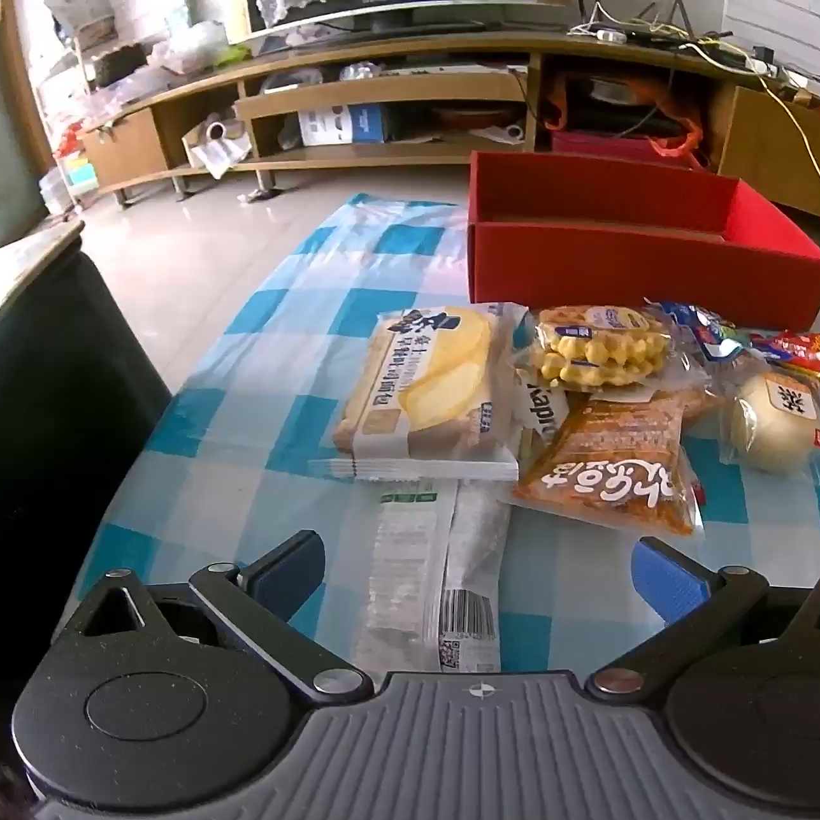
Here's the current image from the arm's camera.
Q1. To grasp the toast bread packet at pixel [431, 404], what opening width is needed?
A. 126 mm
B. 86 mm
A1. B

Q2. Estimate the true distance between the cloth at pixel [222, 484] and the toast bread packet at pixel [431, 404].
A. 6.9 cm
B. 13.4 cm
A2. B

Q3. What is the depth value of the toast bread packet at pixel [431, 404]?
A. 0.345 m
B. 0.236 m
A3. B

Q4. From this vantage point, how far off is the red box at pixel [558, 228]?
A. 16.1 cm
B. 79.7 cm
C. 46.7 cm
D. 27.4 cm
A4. D

